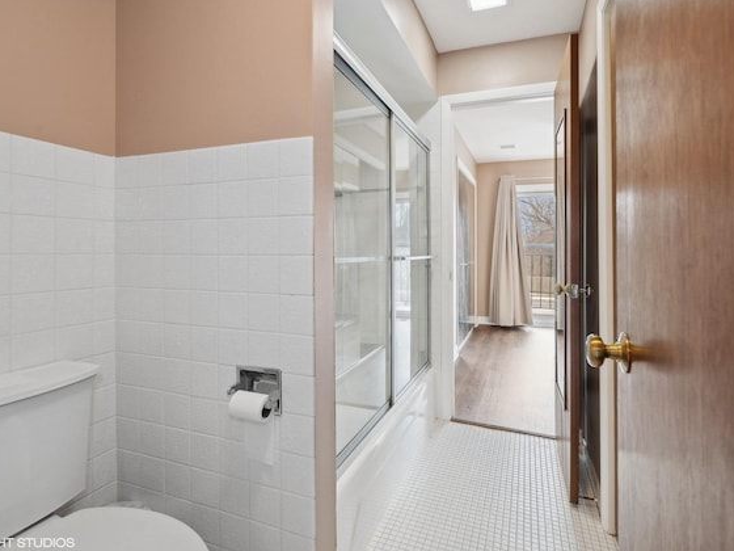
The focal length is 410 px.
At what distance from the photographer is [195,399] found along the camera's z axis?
4.23 ft

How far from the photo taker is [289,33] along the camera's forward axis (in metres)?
1.13

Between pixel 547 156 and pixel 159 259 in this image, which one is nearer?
pixel 159 259

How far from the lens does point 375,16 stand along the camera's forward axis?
178 cm

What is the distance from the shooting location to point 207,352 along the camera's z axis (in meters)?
1.27

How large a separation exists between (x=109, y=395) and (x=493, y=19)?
8.52ft

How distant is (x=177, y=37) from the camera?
129cm

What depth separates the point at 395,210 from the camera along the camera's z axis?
2.20 m

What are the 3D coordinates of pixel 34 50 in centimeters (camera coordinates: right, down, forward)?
(-91, -61, 117)

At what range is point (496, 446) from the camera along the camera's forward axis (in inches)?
92.9

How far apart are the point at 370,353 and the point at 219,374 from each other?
37.5 inches

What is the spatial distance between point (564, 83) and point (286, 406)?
6.01 feet

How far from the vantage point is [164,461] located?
4.40ft

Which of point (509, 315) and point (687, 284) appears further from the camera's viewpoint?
point (509, 315)

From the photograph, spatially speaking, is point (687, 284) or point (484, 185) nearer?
point (687, 284)

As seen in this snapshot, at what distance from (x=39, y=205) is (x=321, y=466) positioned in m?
1.07

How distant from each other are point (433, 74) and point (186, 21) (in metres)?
1.73

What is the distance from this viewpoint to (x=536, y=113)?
386cm

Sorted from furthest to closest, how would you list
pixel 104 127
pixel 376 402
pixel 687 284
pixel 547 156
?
pixel 547 156, pixel 376 402, pixel 104 127, pixel 687 284

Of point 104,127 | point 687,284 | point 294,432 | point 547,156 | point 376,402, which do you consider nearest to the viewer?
point 687,284

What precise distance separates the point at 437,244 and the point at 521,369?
1.86 metres

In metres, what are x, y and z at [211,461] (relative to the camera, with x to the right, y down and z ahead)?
(-0.47, 0.56, 1.27)

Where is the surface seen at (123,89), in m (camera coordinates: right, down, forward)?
(-0.79, -0.60, 1.37)
